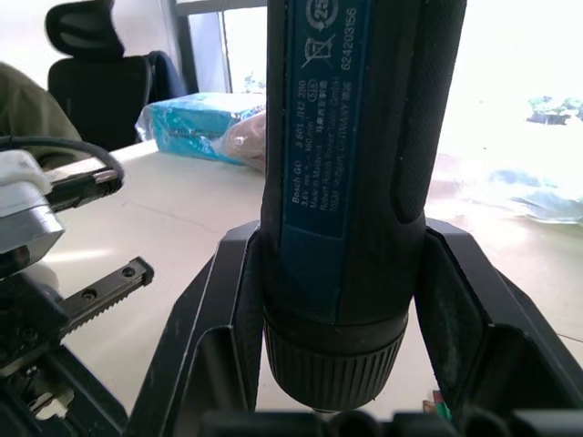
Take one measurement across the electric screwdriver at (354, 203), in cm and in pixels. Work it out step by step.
Actual size ≈ 3.1 cm
Opposite edges: (263, 200), (423, 206)
Size in pixels = √((423 − 263)² + (206 − 200)²) = 160 px
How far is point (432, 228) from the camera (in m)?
0.08
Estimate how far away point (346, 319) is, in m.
0.08
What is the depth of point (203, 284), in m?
0.07
